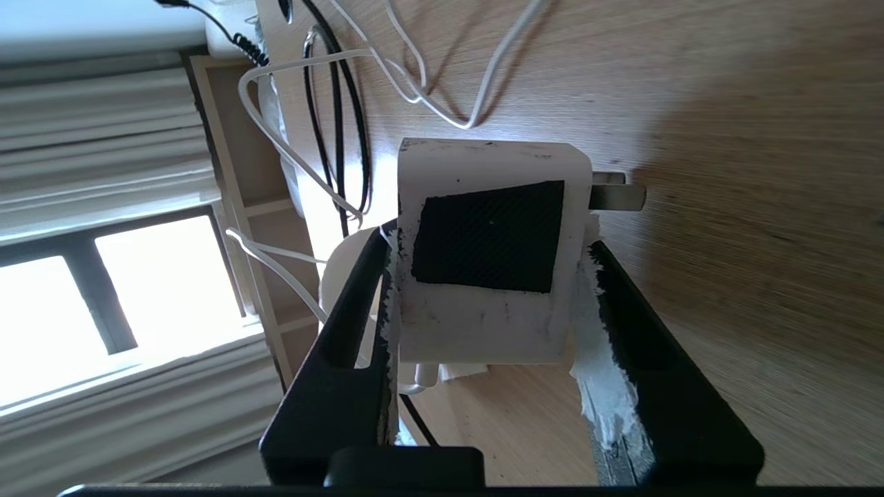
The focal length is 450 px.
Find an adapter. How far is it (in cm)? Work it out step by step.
Position in the image: (487, 249)
Edges: (491, 363), (495, 141)
Apparent size = √((495 − 491)² + (363 − 141)²) = 222 px
Real size ≈ 6.0 cm
Depth = focal length × real size / apparent size = 450 × 6.0 / 222 = 12.2 cm
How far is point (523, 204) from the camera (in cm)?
10.8
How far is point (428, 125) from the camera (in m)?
0.24
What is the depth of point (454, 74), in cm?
20.4
